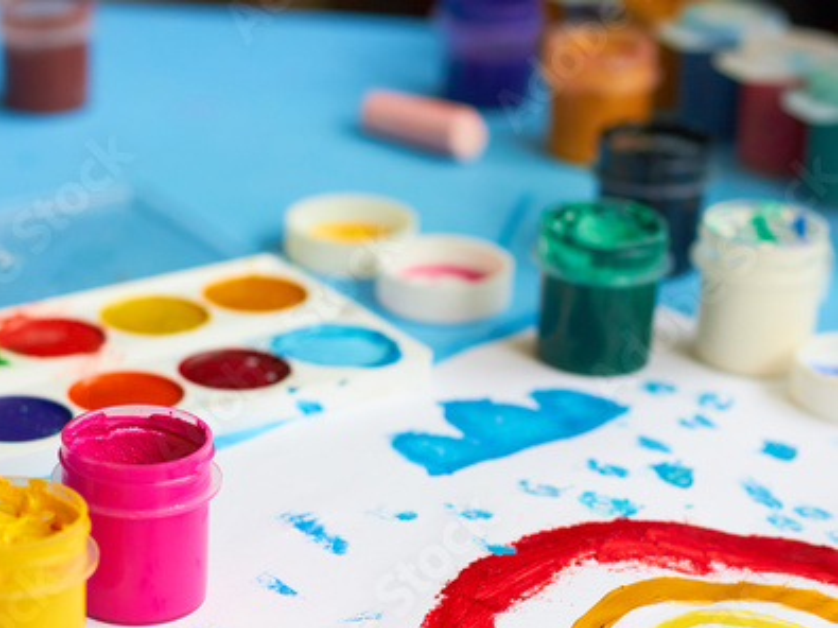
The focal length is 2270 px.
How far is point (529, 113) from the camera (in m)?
0.778
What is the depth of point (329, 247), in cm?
63.4
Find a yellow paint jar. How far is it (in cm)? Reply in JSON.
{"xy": [7, 588], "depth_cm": 43.7}
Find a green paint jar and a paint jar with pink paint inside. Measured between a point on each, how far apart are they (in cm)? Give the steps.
Green paint jar: pixel (599, 285), depth ≈ 57.4 cm
Paint jar with pink paint inside: pixel (143, 508), depth ≈ 46.2 cm
Offset across the image ≈ 11.8 cm
Depth offset = 57.4 - 46.2 = 11.2 cm
Distance = sqrt(offset across the image^2 + depth offset^2) = sqrt(11.8^2 + 11.2^2) = 16.3 cm
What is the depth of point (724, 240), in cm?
57.9
